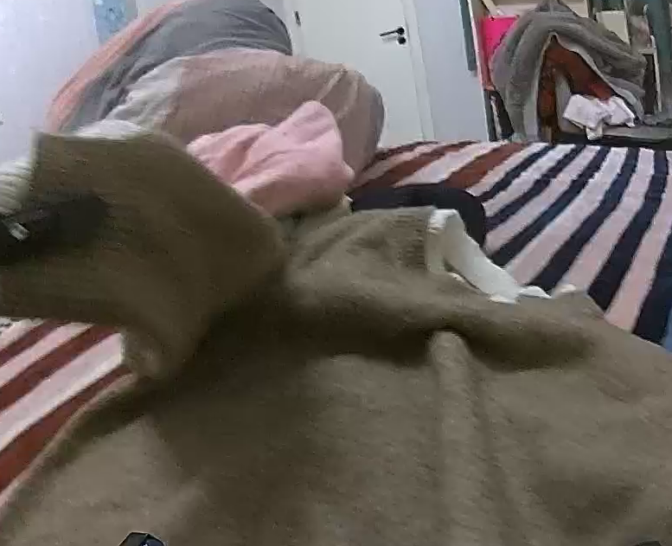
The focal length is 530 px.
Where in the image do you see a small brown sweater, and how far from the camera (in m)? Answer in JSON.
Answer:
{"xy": [447, 493], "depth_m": 0.227}

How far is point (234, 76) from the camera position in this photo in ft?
2.580

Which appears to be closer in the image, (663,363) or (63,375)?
(663,363)

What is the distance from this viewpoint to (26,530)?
0.287 m

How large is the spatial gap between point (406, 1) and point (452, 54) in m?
0.463

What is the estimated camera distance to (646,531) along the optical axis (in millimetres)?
158

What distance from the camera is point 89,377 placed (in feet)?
1.655

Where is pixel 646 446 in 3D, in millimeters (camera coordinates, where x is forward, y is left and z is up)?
(250, -175, -91)

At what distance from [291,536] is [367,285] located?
21.8cm

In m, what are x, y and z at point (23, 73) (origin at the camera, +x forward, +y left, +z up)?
(2.056, 1.448, 1.003)

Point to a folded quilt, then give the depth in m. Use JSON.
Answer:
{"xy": [196, 61], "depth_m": 0.792}

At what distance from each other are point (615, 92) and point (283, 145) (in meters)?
1.727

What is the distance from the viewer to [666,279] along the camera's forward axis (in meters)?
0.480

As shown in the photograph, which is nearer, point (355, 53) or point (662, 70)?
point (662, 70)

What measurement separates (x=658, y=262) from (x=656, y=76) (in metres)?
2.270

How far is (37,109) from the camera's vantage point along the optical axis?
2140 mm

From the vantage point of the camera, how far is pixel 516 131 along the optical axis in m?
1.987

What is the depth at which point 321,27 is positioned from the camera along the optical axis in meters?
3.388

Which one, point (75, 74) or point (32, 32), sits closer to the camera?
point (75, 74)

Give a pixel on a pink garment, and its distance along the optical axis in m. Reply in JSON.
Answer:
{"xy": [283, 156], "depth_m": 0.538}
